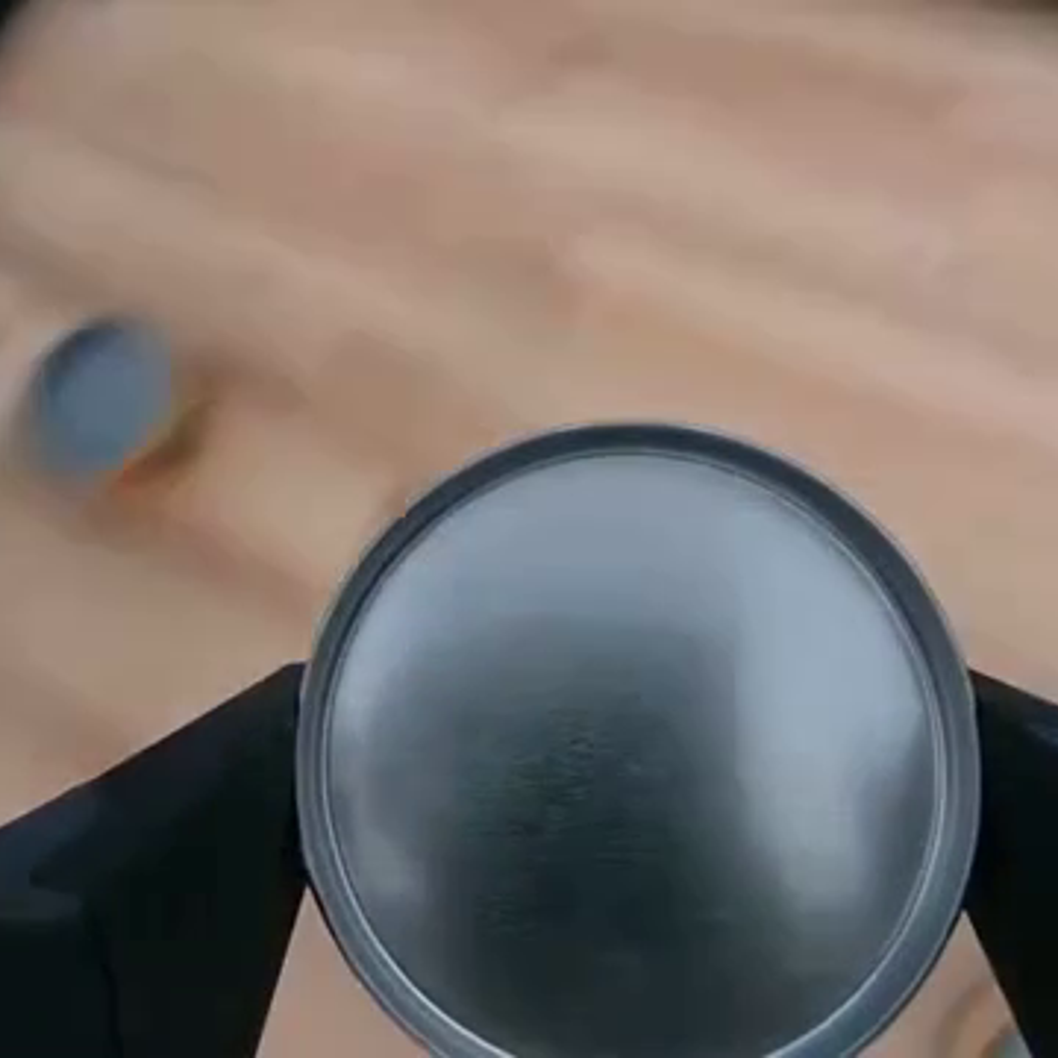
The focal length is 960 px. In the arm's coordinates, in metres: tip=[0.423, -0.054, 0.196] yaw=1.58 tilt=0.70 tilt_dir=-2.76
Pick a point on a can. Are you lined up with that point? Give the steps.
Can: at (633, 780)
Going straight down, the gripper lands at: (633, 700)
Gap right in the image ≈ 0.000 m
Gap up in the image ≈ -0.009 m
Image right, in the arm's axes = (cos(yaw), sin(yaw)) = (cos(1.58), sin(1.58)) = (-0.009, 1.000)
Image up, in the arm's axes = (-sin(yaw), cos(yaw)) = (-1.000, -0.009)
Move = gap right × image right + gap up × image up = 0.000 × (-0.009, 1.000) + (-0.009) × (-1.000, -0.009) = (0.009, 0.000) m
Goal = tip + move = (0.423, -0.054) + (0.009, 0.000) = (0.432, -0.054) m
Distance to move = √(0.009² + 0.000²) = 0.009 m
Lined up (within 0.02 m)? 0.009 < 0.02, so yes
